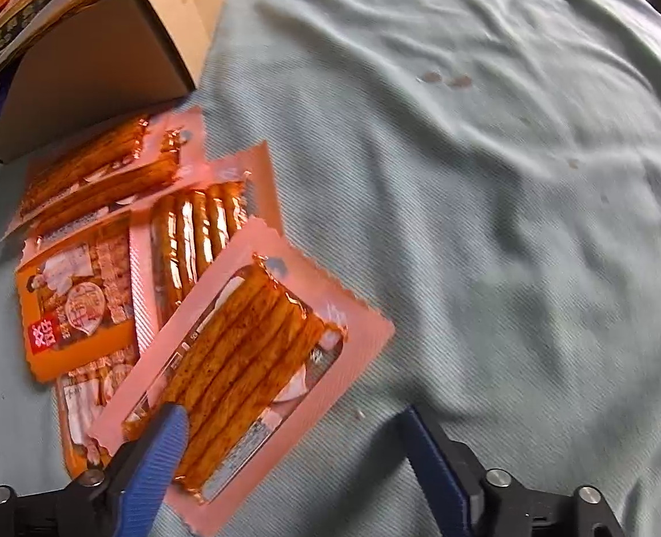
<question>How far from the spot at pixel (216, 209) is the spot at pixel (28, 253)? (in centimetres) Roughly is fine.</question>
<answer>I'd say 9 cm.</answer>
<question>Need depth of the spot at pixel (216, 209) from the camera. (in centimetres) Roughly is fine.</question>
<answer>Depth: 11 cm.</answer>
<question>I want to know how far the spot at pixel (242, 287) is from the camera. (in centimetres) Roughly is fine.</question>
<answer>Somewhere near 10 cm.</answer>
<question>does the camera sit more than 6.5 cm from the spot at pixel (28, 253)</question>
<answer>yes</answer>
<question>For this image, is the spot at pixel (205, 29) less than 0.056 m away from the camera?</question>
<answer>no</answer>
